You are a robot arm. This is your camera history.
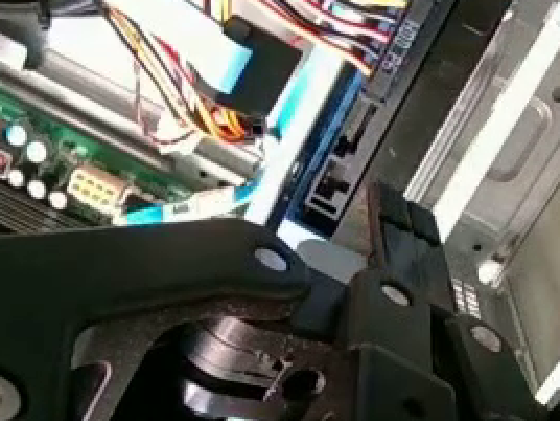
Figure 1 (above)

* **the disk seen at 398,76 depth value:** 17.9 cm.
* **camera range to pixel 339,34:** 17.4 cm.
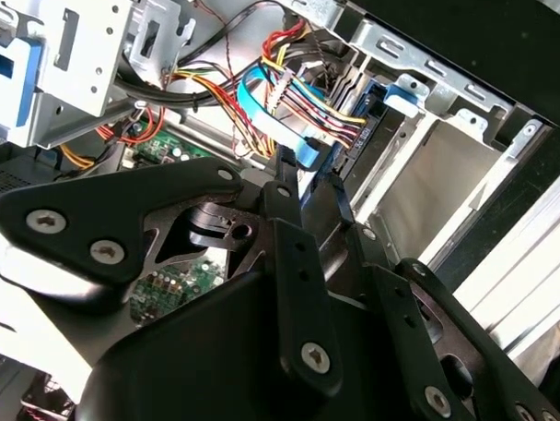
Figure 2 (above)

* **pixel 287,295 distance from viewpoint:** 7.5 cm.
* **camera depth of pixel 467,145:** 24.8 cm.
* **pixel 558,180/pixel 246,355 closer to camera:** Pixel 246,355.
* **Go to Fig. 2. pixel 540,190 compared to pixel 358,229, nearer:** Pixel 358,229.
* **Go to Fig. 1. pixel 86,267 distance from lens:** 9.4 cm.
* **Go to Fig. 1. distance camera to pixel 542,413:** 11.2 cm.
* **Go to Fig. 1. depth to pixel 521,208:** 33.9 cm.
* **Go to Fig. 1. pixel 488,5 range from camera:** 17.3 cm.
